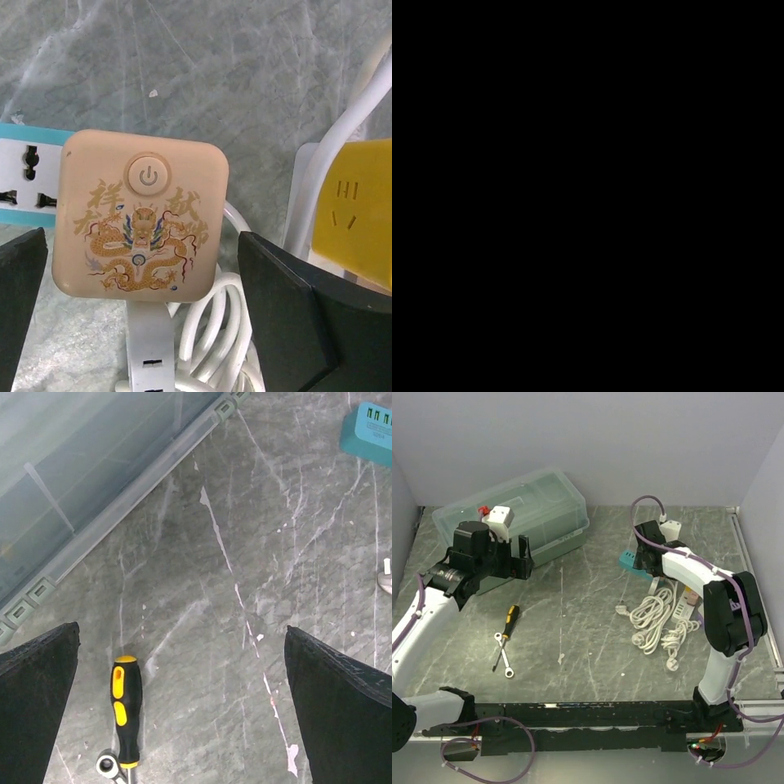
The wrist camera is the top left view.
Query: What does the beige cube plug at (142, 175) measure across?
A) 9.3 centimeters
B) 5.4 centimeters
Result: B
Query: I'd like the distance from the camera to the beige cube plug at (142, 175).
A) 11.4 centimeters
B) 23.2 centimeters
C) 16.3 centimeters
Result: A
